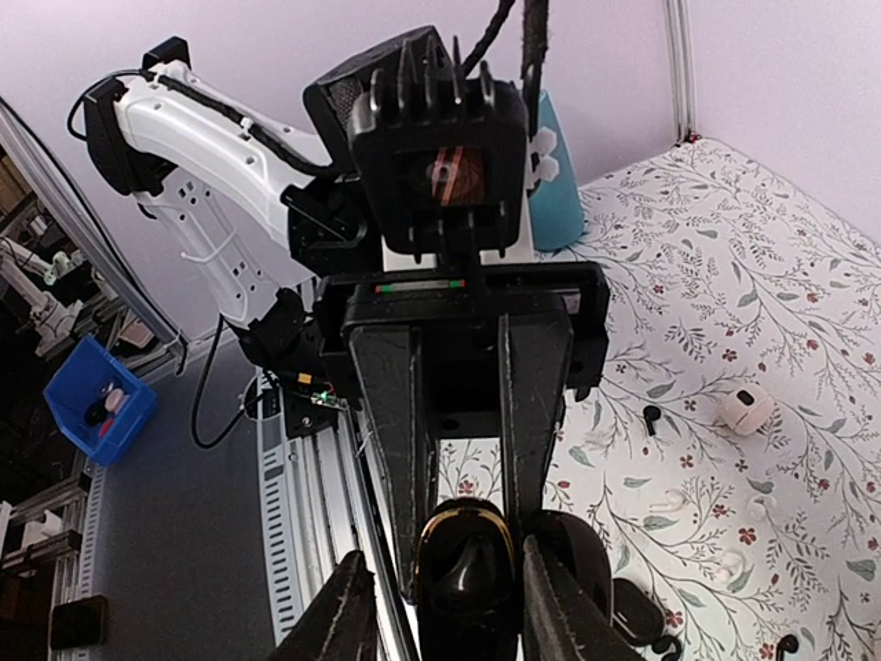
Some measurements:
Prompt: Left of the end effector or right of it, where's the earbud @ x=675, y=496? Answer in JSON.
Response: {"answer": "right"}

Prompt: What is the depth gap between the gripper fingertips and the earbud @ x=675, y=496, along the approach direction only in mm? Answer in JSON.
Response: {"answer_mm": 205}

